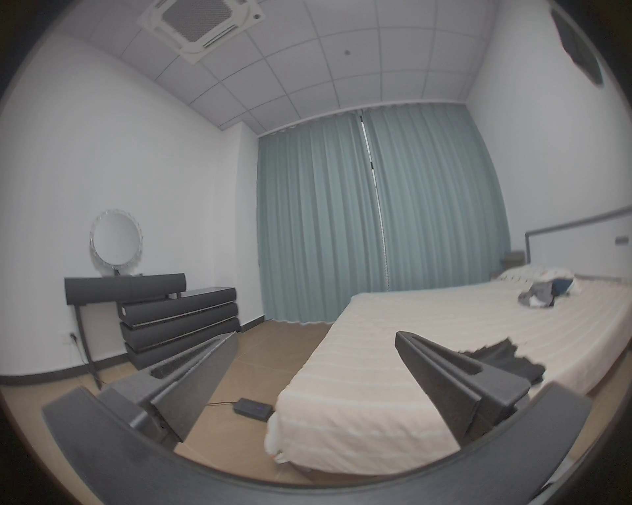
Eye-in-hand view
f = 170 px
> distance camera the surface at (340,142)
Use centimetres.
~203 cm
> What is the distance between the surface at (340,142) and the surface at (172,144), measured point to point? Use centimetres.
~209 cm
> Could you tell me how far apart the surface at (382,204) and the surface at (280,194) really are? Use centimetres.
~135 cm
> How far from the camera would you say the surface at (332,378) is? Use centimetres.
~42 cm
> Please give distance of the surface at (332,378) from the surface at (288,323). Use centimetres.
~186 cm
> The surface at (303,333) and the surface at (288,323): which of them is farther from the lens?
the surface at (288,323)
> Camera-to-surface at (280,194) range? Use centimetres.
~227 cm
